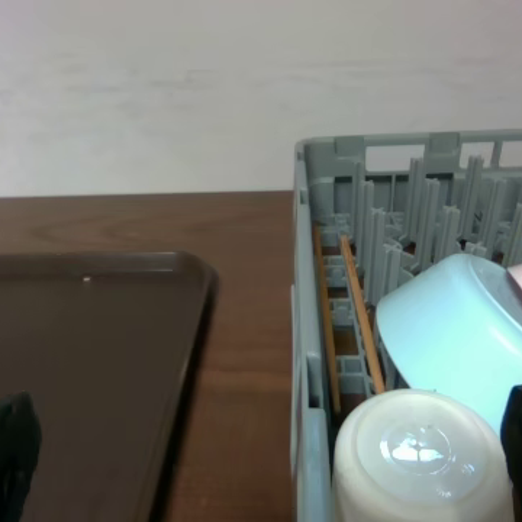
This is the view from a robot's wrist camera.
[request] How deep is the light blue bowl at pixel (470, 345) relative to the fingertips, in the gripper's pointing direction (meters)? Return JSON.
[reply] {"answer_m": 0.096}
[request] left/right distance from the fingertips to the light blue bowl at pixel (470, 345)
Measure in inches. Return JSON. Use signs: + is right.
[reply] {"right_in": 3.5}
